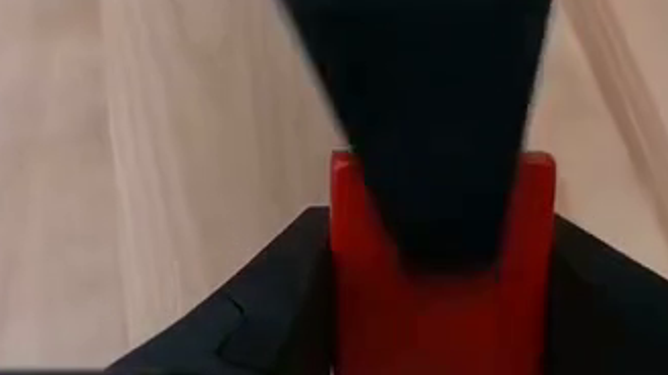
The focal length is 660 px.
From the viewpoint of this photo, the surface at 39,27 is 21 cm away.
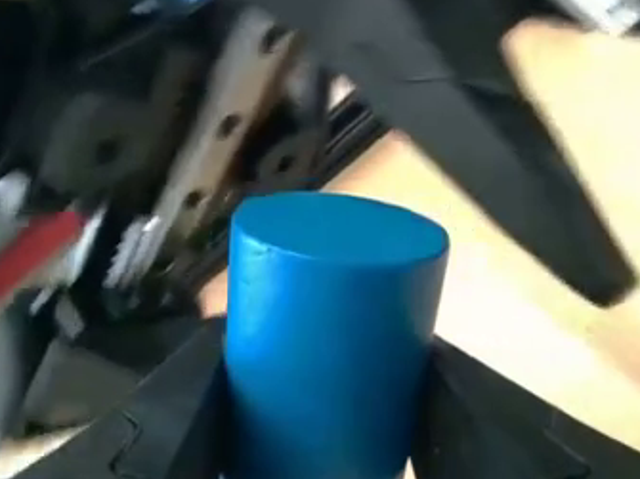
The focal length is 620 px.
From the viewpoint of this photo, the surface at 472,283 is 36 cm away.
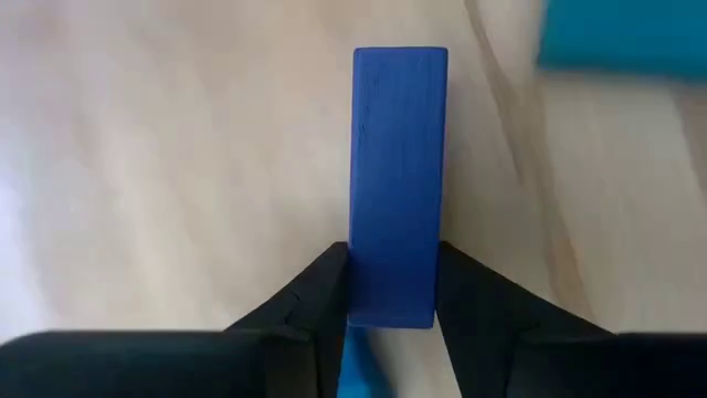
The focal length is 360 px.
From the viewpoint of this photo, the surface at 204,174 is 13 cm away.
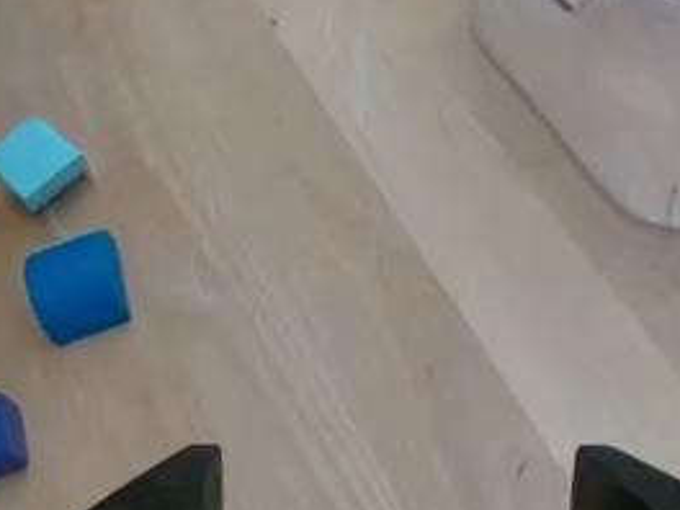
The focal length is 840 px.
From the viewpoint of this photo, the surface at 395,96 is 34 cm away.
